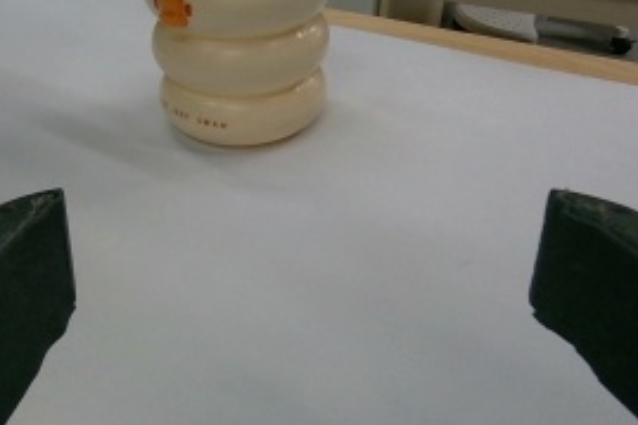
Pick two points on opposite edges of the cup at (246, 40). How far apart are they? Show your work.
Physical span ≈ 9.7 cm
Edge pixels: (152, 40), (328, 40)
Span in the image = 328 - 152 = 176 px
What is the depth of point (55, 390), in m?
0.18
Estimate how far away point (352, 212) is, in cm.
25.0
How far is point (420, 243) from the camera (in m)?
0.23
